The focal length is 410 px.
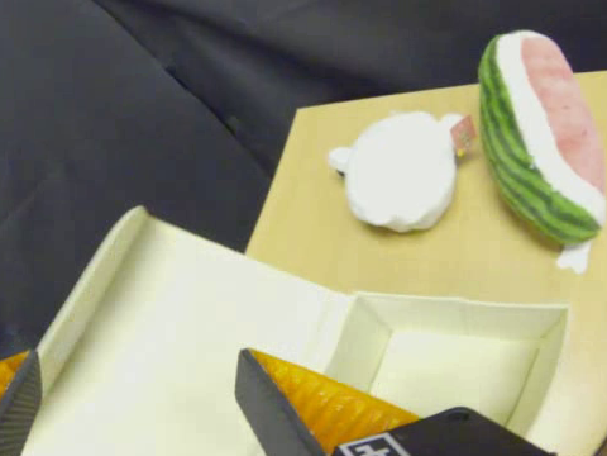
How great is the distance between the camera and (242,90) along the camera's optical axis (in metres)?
0.841

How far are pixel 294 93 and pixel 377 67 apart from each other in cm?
20.3

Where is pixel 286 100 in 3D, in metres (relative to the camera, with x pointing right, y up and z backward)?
(-0.026, 0.313, -0.857)

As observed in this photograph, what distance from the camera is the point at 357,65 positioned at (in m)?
0.730

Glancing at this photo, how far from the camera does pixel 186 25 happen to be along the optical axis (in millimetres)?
690

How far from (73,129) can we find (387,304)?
667 millimetres

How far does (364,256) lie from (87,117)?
590 mm

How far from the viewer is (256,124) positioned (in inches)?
36.91

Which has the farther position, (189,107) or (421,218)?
(189,107)

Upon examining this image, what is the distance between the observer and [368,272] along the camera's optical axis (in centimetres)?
54.8

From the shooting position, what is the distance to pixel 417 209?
0.465 m

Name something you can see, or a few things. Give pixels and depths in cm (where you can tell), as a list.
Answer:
- wooden table [326, 207]: 64.6 cm
- cream storage box [540, 398]
- plush watermelon slice [540, 138]
- white plush toy [401, 170]: 47.0 cm

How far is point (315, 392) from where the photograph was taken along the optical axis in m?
0.124

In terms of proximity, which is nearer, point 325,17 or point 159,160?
point 325,17

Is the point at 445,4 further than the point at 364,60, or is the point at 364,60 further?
the point at 364,60

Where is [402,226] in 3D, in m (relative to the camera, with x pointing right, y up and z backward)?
(0.126, -0.001, -0.498)

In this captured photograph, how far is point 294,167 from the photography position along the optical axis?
2.402 feet

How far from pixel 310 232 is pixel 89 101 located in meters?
0.508
